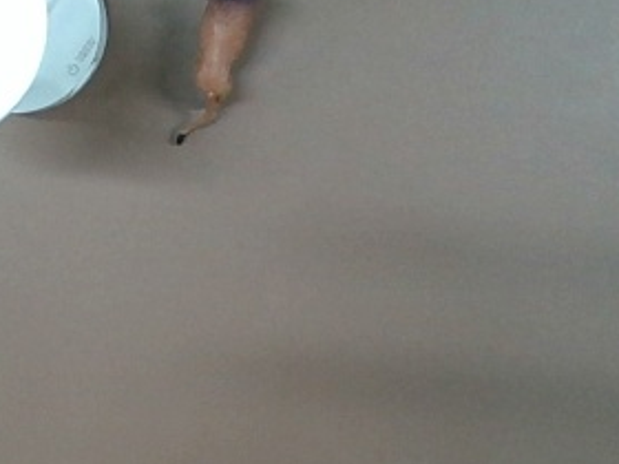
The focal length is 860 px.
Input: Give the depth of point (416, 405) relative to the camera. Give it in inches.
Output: 25.7
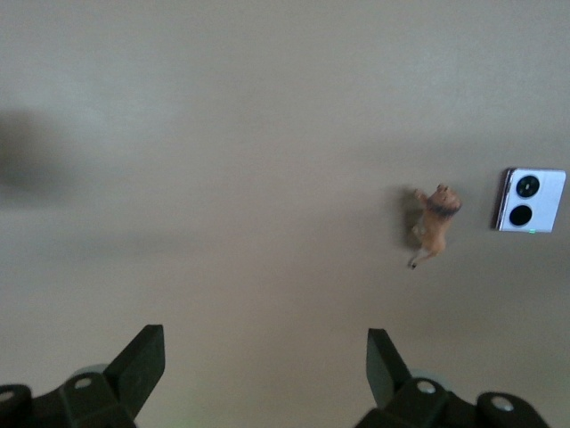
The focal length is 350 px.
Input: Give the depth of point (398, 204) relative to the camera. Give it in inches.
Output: 18.5
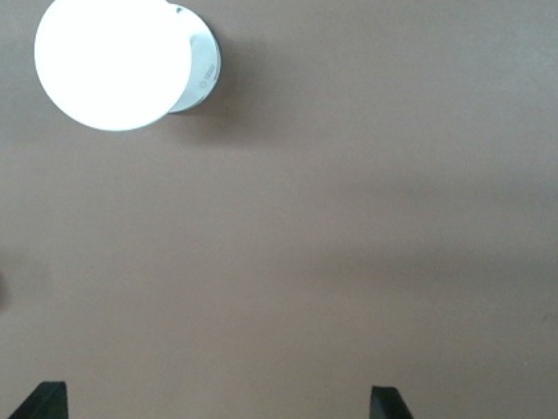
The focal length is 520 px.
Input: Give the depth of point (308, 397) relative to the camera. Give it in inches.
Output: 27.2
